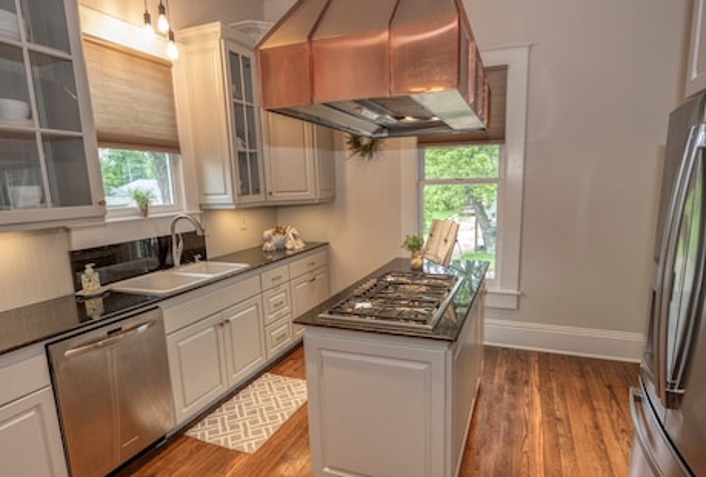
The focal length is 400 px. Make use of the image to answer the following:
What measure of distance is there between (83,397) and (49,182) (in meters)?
1.04

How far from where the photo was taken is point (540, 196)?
3149mm

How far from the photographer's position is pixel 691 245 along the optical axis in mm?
1081

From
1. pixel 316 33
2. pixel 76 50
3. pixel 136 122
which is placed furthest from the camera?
pixel 136 122

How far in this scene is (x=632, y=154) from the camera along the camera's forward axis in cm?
284

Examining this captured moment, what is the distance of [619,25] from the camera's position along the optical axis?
2778 millimetres

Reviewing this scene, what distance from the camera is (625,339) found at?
3.01m

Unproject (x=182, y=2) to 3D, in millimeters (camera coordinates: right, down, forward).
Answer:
(-1235, -1731, 3104)

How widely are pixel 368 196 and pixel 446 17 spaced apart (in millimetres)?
2689

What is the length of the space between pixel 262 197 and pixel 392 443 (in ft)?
7.38

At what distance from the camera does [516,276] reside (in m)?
3.30

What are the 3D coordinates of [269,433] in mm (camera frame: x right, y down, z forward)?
(-491, 1188, 2444)

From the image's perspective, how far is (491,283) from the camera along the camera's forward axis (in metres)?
3.45

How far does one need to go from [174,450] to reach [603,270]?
3233 millimetres

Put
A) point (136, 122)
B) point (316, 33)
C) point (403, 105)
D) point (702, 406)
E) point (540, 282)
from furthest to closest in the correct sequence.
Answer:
point (540, 282) → point (136, 122) → point (403, 105) → point (316, 33) → point (702, 406)

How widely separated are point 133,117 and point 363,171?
189 cm

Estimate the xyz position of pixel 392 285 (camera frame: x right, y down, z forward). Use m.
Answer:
(0.24, 0.27, 2.27)

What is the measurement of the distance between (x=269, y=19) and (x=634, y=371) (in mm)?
4432

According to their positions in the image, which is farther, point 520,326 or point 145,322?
point 520,326

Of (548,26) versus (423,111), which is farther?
(548,26)

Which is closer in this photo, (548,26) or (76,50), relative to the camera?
(76,50)

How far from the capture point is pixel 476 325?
2.26m

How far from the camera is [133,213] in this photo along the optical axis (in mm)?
2771
